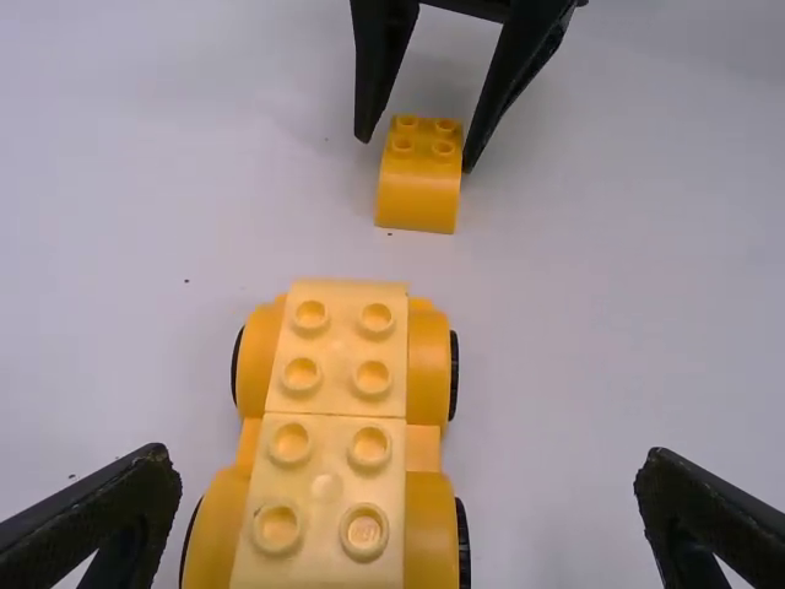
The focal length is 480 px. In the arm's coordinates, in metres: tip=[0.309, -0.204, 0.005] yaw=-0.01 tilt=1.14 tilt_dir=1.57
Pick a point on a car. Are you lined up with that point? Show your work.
Car: at (333, 406)
Where the gripper would land, going straight down: (405, 481)
Offset right in the picture ≈ -0.016 m
Offset up in the picture ≈ 0.016 m
Picture right, in the arm's axes = (cos(yaw), sin(yaw)) = (cos(-0.01), sin(-0.01)) = (1.000, -0.010)
Picture up, in the arm's axes = (-sin(yaw), cos(yaw)) = (0.010, 1.000)
Move = offset right × picture right + offset up × picture up = -0.016 × (1.000, -0.010) + 0.016 × (0.010, 1.000) = (-0.016, 0.016) m
New position = tip + move = (0.309, -0.204) + (-0.016, 0.016) = (0.293, -0.188) m
Distance to move = √((-0.016)² + 0.016²) = 0.023 m
Lined up (within 0.02 m)? 0.023 ≥ 0.02, so no
